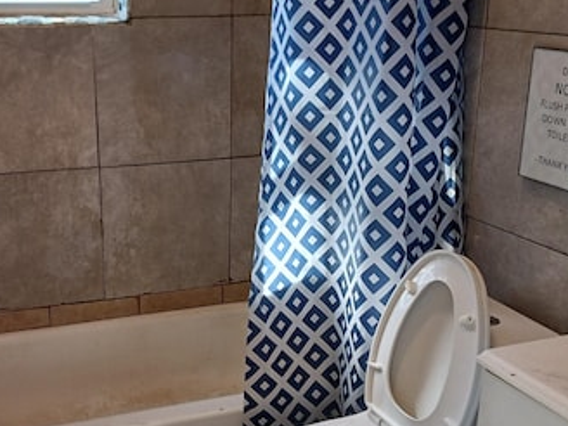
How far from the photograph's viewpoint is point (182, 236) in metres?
2.76

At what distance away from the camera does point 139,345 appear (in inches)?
109

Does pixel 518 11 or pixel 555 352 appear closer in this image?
pixel 555 352

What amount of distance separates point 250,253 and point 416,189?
2.78 feet

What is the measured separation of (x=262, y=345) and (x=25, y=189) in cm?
85

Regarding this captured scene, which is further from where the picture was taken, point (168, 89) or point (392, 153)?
point (168, 89)

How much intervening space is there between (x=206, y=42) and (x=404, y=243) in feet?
2.97

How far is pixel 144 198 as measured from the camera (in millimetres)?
2665

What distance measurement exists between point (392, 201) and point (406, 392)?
0.47 metres

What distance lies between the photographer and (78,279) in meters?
2.65

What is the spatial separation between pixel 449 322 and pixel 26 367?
136 cm

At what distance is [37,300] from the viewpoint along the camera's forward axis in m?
2.61

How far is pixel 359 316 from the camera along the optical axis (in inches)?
88.2

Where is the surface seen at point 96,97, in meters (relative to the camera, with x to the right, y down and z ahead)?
(-0.56, -0.34, 2.51)

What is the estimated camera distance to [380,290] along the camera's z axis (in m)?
2.19

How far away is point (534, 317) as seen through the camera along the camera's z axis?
221 cm

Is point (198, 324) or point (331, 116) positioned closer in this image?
point (331, 116)

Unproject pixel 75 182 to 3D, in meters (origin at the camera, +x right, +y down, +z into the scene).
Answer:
(-0.63, -0.09, 2.55)

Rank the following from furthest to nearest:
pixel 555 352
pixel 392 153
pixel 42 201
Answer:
pixel 42 201 → pixel 392 153 → pixel 555 352

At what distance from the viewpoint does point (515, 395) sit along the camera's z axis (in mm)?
1489

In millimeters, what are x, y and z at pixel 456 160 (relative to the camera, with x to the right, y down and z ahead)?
(447, -137, 2291)

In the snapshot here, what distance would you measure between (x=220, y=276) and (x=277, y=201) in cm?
75

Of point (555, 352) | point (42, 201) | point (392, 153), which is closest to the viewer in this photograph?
point (555, 352)
